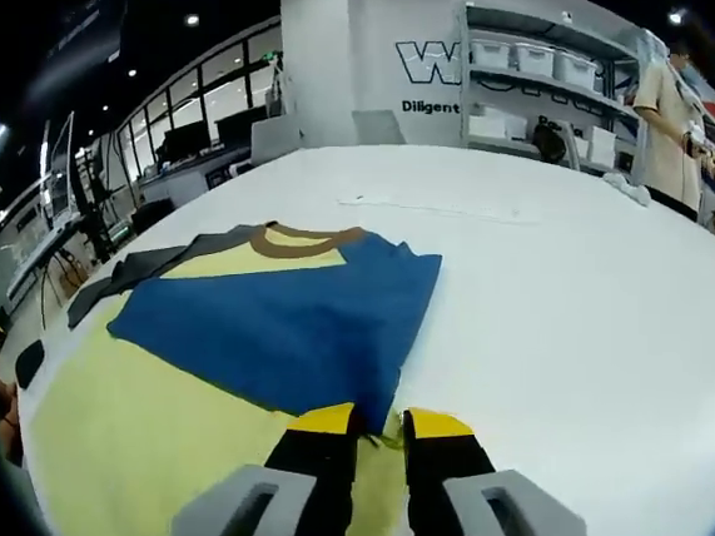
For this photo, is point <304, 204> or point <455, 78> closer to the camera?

point <304, 204>

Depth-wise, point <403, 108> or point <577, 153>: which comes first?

point <577, 153>

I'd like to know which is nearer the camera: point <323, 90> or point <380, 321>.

point <380, 321>

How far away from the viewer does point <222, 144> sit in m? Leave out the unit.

2.67

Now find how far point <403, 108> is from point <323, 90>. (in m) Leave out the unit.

0.75

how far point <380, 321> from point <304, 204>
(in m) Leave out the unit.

0.28

